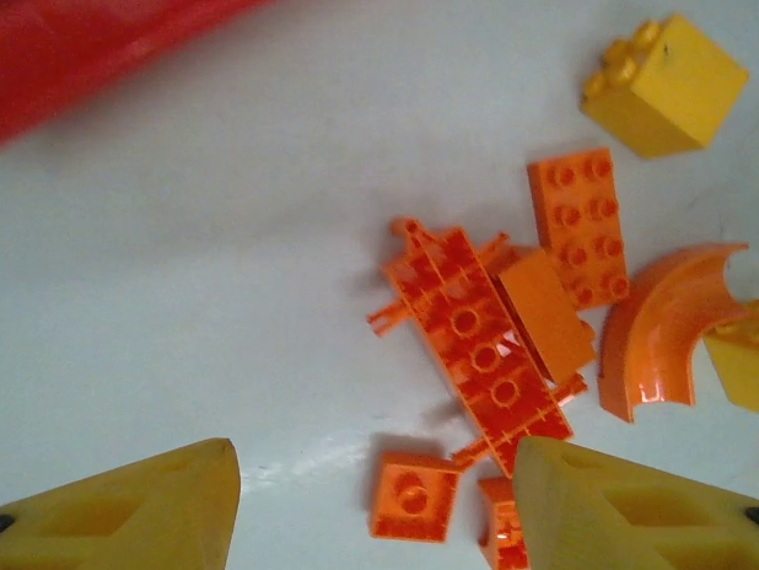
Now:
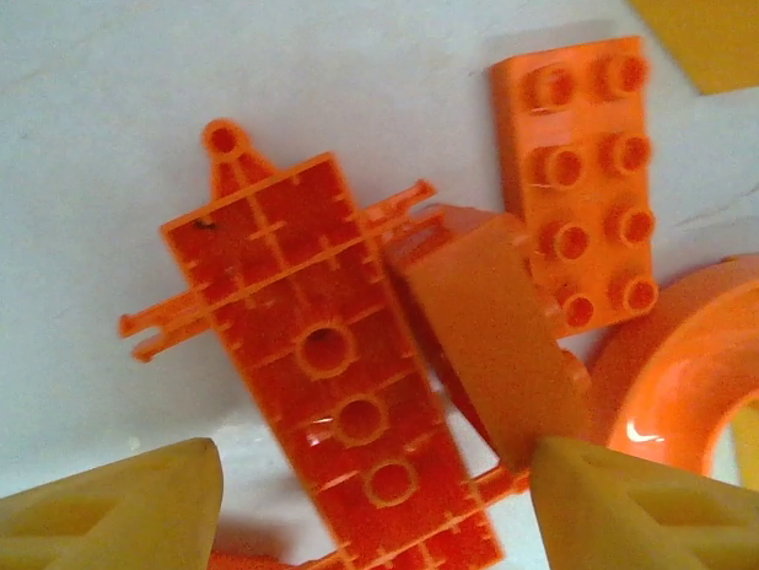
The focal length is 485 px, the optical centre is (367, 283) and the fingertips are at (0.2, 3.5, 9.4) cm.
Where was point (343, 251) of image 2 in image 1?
[469, 271]
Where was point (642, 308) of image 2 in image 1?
[621, 294]
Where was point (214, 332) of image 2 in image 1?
[413, 318]
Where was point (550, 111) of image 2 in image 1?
[561, 187]
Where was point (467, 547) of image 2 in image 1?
[551, 429]
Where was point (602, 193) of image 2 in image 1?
[592, 229]
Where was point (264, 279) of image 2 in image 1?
[434, 289]
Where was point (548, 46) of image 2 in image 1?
[557, 153]
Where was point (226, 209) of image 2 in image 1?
[416, 258]
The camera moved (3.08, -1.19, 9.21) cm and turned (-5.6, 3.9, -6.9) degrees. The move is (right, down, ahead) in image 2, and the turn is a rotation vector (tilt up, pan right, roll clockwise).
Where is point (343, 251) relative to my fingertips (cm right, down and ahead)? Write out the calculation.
Same point in image 1: (469, 271)
Lens distortion: small
Corrected for the turn = (469, 271) rotated by (5.6, -3.9, 6.9) degrees = (439, 234)
Shift in x = 439 - 343 = 96 px
Pixels from centre = 439 - 367 = 72 px
Depth = (focal length * move right - pixels from centre * move ahead) / shift = (485 * 3.08 - 72 * 9.21) / 96 = (1493.8 - 663.12) / 96 = 830.68 / 96 = 8.7 cm
Right of the camera = (x - centre x) * depth / focal length = (343 - 367) * 8.7 / 485 = -0.4 cm
Down from the camera = (y - centre y) * depth / focal length = (251 - 283) * 8.7 / 485 = -0.6 cm
From the fingertips = (right, down, depth) - fingertips = (-0.4, -0.6, 8.7) - (0.2, 3.5, 9.4) = (-0.6, -4.1, -0.7) cm
Would closing now pinch that exact spot? no
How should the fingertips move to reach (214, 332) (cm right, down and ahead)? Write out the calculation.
Same point in image 1: (413, 318)
Lens distortion: small
Corrected for the turn = (413, 318) rotated by (5.6, -3.9, 6.9) degrees = (378, 274)
Shift in x = 378 - 214 = 164 px
Pixels from centre = 378 - 367 = 11 px
Depth = (focal length * move right - pixels from centre * move ahead) / shift = (485 * 3.08 - 11 * 9.21) / 164 = (1493.8 - 101.31) / 164 = 1392.49 / 164 = 8.5 cm
Right of the camera = (x - centre x) * depth / focal length = (214 - 367) * 8.5 / 485 = -2.7 cm
Down from the camera = (y - centre y) * depth / focal length = (332 - 283) * 8.5 / 485 = 0.9 cm
From the fingertips = (right, down, depth) - fingertips = (-2.7, 0.9, 8.5) - (0.2, 3.5, 9.4) = (-2.9, -2.6, -0.9) cm
Would closing now pinch that exact spot? no
